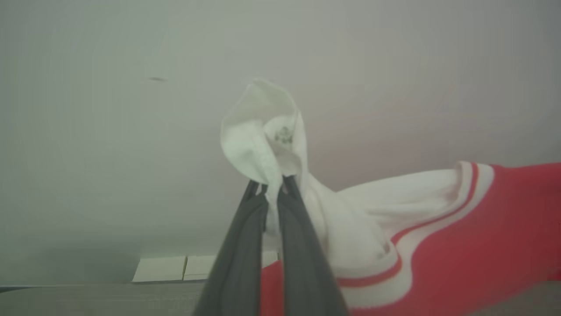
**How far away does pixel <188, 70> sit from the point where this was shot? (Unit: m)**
0.230 meters

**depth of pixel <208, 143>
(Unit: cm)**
28.5 centimeters

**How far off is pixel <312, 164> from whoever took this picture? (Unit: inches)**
11.8 inches

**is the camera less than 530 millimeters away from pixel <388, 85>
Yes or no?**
Yes

